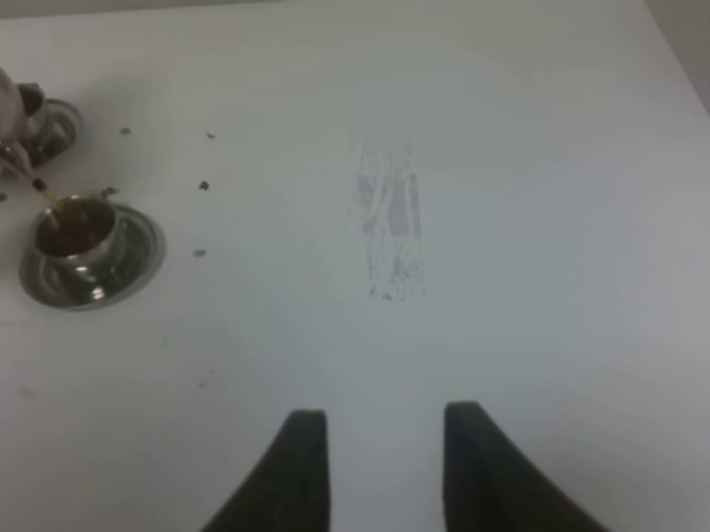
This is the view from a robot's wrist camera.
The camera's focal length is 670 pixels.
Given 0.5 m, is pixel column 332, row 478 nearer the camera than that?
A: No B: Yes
B: Yes
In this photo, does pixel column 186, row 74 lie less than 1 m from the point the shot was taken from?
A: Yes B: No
A: Yes
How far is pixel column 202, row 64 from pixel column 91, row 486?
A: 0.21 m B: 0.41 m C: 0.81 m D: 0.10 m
B: 0.41 m
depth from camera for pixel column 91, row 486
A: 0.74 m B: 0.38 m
B: 0.38 m
